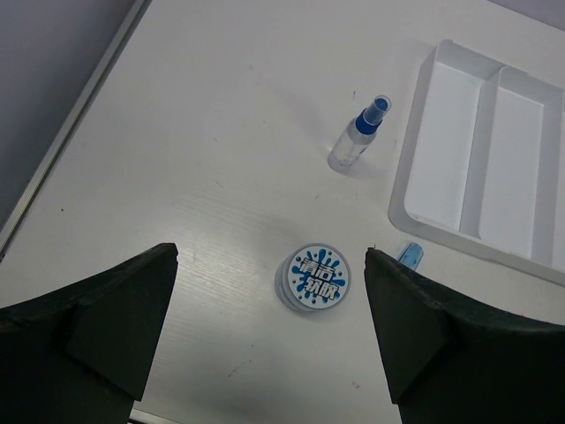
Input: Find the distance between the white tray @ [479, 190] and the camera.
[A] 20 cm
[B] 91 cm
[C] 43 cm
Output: [C]
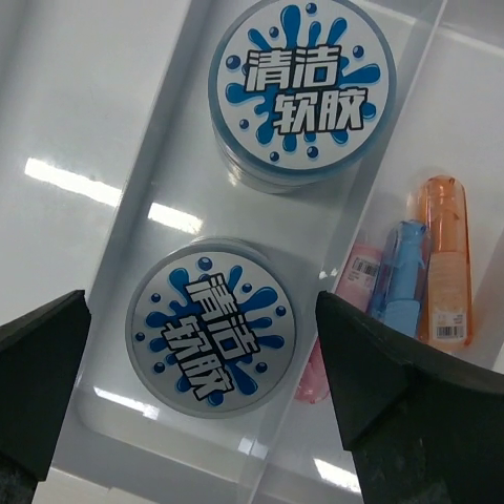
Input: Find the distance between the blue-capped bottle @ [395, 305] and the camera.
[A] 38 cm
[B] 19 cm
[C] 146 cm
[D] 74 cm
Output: [B]
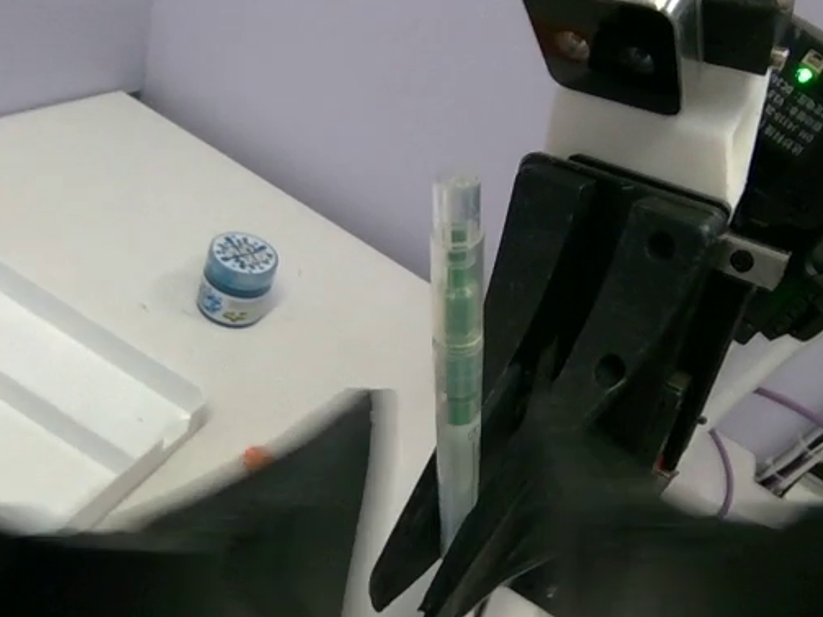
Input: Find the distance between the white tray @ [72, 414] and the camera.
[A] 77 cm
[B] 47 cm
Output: [B]
